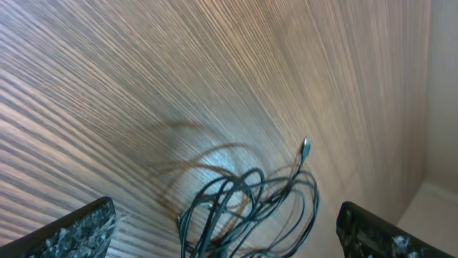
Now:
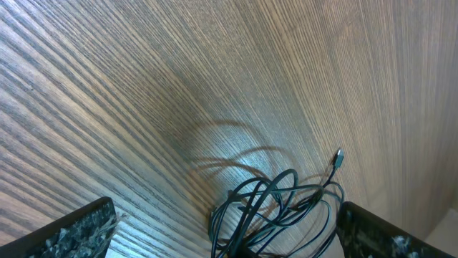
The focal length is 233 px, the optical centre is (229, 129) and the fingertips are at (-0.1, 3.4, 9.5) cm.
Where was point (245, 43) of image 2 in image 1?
[188, 44]
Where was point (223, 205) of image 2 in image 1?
[190, 208]
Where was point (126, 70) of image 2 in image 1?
[62, 83]
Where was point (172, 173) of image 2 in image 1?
[130, 182]
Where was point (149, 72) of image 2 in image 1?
[88, 83]
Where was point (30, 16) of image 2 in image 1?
out of view
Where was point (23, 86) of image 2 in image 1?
out of view
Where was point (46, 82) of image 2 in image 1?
out of view
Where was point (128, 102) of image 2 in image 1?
[69, 115]
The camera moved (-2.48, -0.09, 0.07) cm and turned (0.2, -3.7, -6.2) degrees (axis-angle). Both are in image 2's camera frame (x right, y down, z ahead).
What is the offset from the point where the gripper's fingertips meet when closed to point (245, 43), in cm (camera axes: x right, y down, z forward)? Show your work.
In image 1: (188, 44)
Lens distortion: small
With the camera's turn undone = (188, 44) rotated by (-0.2, 3.7, 6.2) degrees = (213, 43)
Parallax in x = 213 - 245 = -32 px
Pixels from centre = 213 - 229 = -16 px
Depth = (focal length * move right - pixels from centre * move ahead) / parallax = (233 * (-2.48) - (-16) * 0.07) / (-32) = (-577.84 - (-1.12)) / (-32) = -576.72 / (-32) = 18.0 cm
Right of the camera = (x - centre x) * depth / focal length = (245 - 229) * 18.0 / 233 = 1.2 cm
Down from the camera = (y - centre y) * depth / focal length = (43 - 129) * 18.0 / 233 = -6.6 cm
Offset = (right, down, depth) - fingertips = (1.2, -6.6, 18.0) - (-0.1, 3.4, 9.5) = (1.3, -10.0, 8.5) cm
Would the fingertips close on that exact spot? no
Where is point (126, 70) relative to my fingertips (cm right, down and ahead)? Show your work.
In image 1: (62, 83)
Lens distortion: small
With the camera's turn undone = (62, 83) rotated by (-0.2, 3.7, 6.2) degrees = (89, 70)
Parallax in x = 89 - 126 = -37 px
Pixels from centre = 89 - 229 = -140 px
Depth = (focal length * move right - pixels from centre * move ahead) / parallax = (233 * (-2.48) - (-140) * 0.07) / (-37) = (-577.84 - (-9.8)) / (-37) = -568.04 / (-37) = 15.4 cm
Right of the camera = (x - centre x) * depth / focal length = (126 - 229) * 15.4 / 233 = -6.8 cm
Down from the camera = (y - centre y) * depth / focal length = (70 - 129) * 15.4 / 233 = -3.9 cm
Offset = (right, down, depth) - fingertips = (-6.8, -3.9, 15.4) - (-0.1, 3.4, 9.5) = (-6.7, -7.3, 5.9) cm
Would the fingertips close on that exact spot? no
